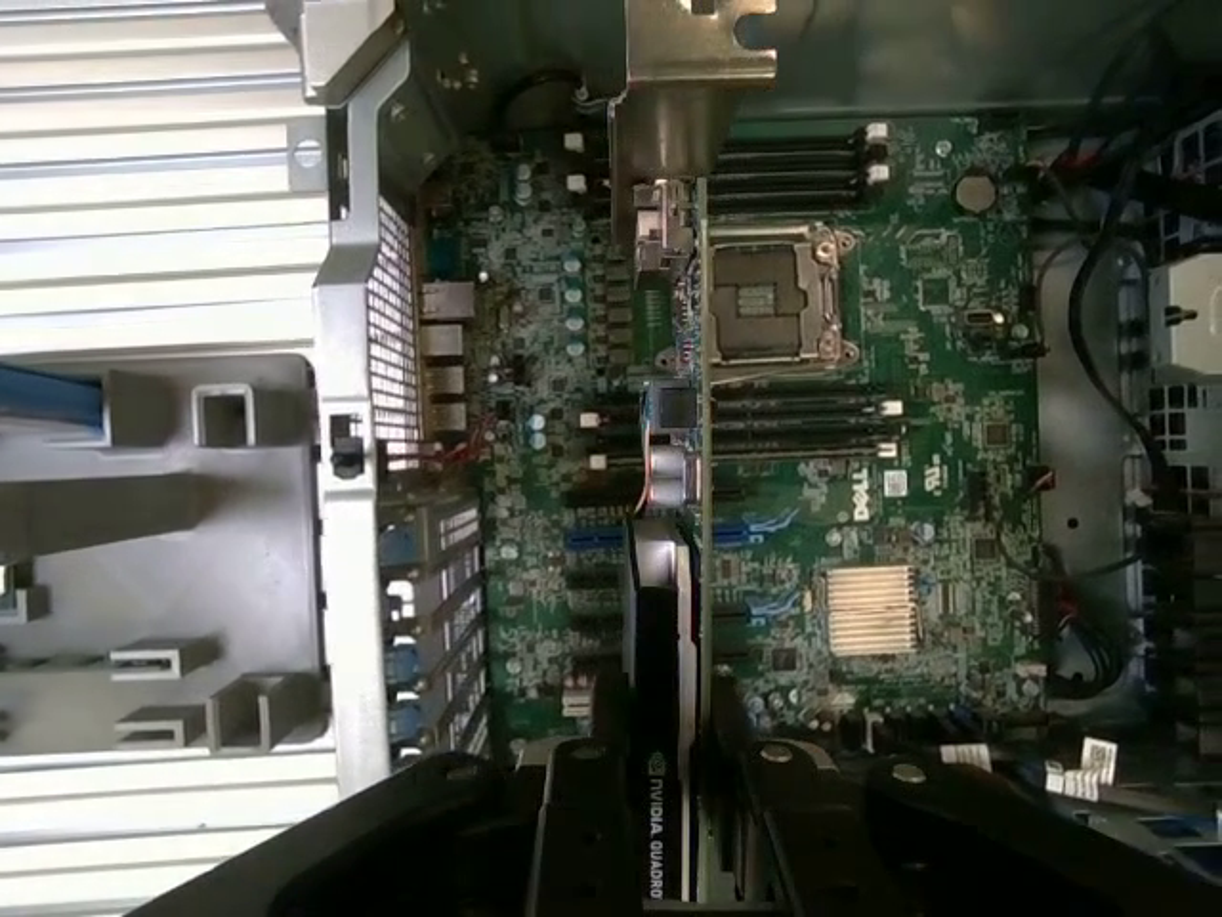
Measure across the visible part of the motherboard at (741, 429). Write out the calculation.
Physical span ≈ 29.5 cm
Opposite edges: (450, 446), (1035, 412)
Span in pixels = sqrt((1035 - 450)^2 + (446 - 412)^2) = 586 px
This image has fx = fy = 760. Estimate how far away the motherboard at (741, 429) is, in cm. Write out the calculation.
Depth = focal length * physical span / span in pixels = 760 * 29.5 / 586 = 38.3 cm
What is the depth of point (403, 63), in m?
0.244
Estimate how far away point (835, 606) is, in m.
0.378
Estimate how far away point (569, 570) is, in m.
0.380
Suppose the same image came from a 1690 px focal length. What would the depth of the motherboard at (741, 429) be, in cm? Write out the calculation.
Depth = focal length * physical span / span in pixels = 1690 * 29.5 / 586 = 85.1 cm
